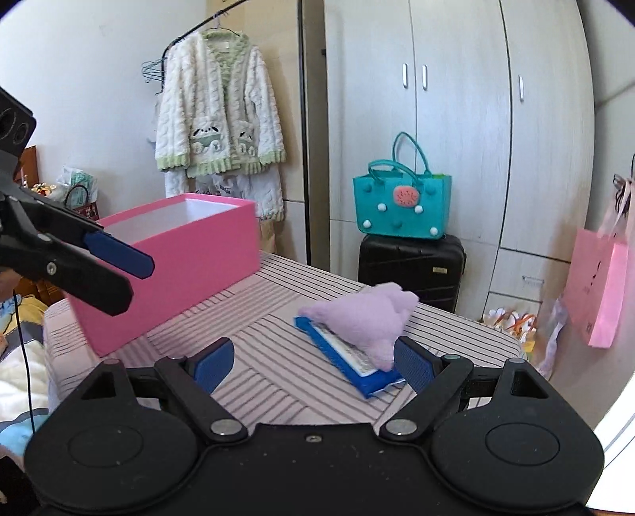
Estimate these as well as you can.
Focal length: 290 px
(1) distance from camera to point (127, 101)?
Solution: Roughly 114.6 cm.
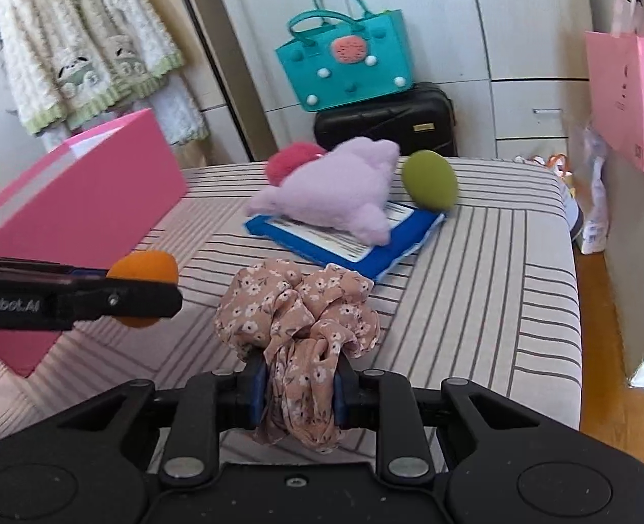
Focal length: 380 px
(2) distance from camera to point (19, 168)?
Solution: Roughly 118.9 cm.
